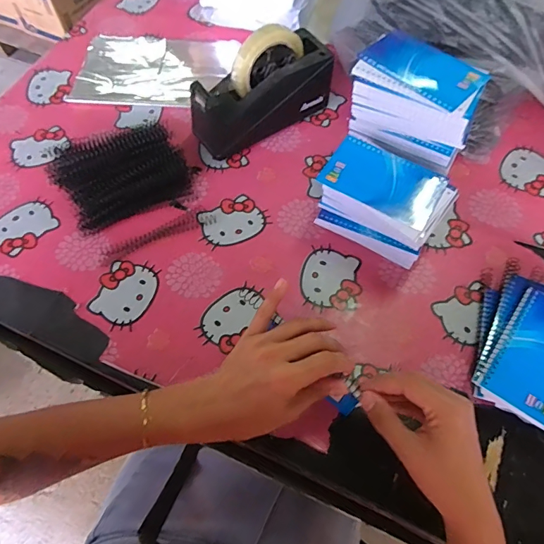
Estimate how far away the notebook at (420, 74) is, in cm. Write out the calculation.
Edge pixels: (365, 49), (475, 95)
Physical size ≈ 13.5 cm
Size in pixels = √((475 - 365)² + (95 - 49)²) = 119 px
Focal length ≈ 420 px
Distance = focal length × physical size / size in pixels = 420 × 13.5 / 119 = 47.6 cm
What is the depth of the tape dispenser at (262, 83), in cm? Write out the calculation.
Edge pixels: (192, 130), (333, 55)
Physical size ≈ 22.2 cm
Size in pixels = √((333 - 192)² + (130 - 55)²) = 160 px
Distance = focal length × physical size / size in pixels = 420 × 22.2 / 160 = 58.3 cm
